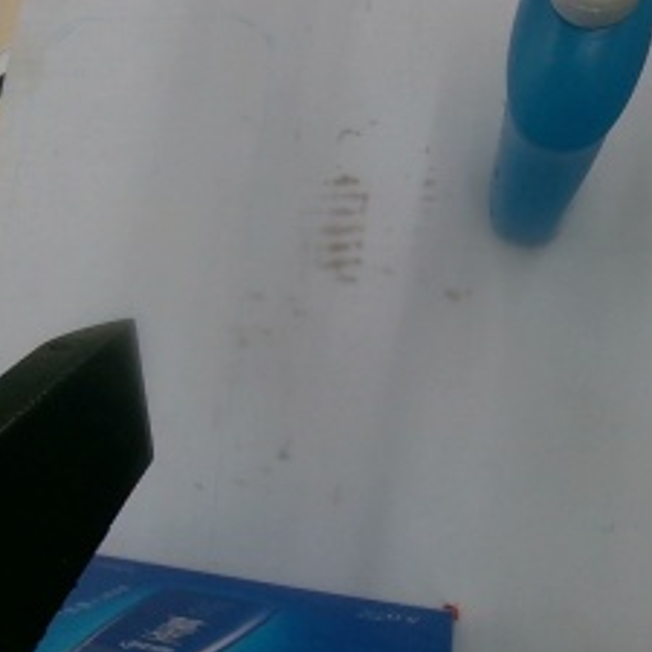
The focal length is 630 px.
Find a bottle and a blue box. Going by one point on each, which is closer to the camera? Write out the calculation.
Bottle: pixel (586, 15), depth ≈ 21.8 cm
Blue box: pixel (152, 618), depth ≈ 29.1 cm
Comparison: 21.8 < 29.1
Closer: bottle
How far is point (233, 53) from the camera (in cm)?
43.8
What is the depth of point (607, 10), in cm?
21.4
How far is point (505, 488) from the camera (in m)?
0.37
